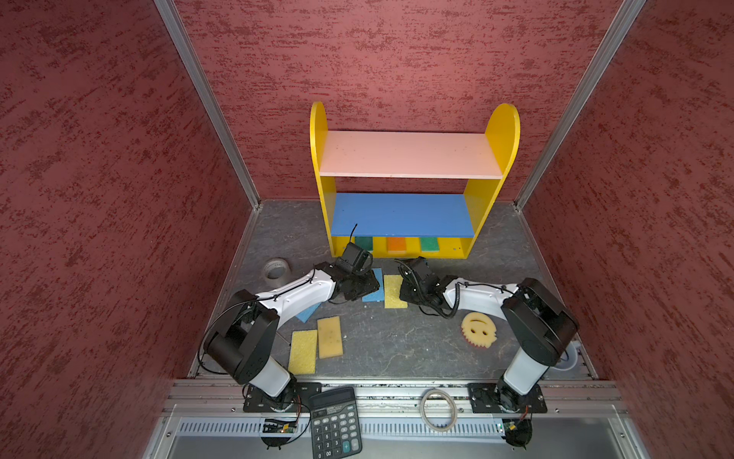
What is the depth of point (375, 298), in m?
0.928
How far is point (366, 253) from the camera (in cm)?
73.2
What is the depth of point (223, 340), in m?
0.457
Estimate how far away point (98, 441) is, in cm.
56.1
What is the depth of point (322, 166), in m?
0.752
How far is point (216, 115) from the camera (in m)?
0.938
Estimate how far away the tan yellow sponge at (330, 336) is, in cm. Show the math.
Physical size ≈ 11.4 cm
Endpoints: (328, 317), (331, 356)
Apparent size = √((331 - 328)² + (356 - 317)²) = 39 px
Focal length ≈ 280 px
Depth = focal length · physical size / apparent size = 280 · 11.4 / 39 = 81.8 cm
